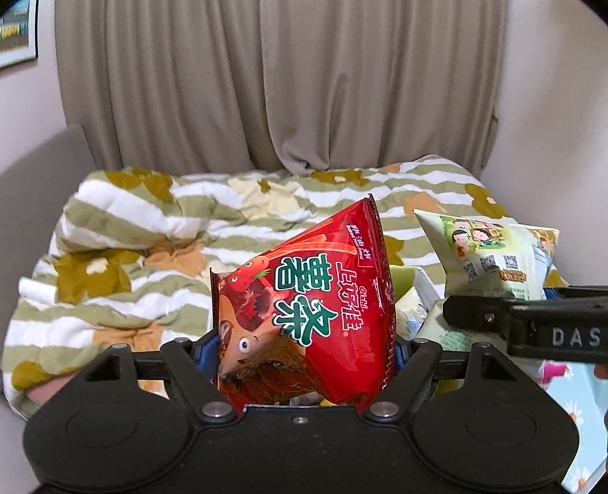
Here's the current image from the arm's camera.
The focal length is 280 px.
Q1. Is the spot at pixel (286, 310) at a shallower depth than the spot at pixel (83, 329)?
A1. yes

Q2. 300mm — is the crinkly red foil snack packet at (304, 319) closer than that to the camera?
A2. yes

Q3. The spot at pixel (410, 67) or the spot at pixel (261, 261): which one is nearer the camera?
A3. The spot at pixel (261, 261) sits closer.

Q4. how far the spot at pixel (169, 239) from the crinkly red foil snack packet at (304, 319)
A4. Looks like 767mm.

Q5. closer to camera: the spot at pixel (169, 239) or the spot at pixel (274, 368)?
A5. It looks like the spot at pixel (274, 368) is nearer.

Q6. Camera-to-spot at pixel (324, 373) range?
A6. 104mm or so.

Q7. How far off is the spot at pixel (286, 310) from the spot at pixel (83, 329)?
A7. I'd say 596mm.

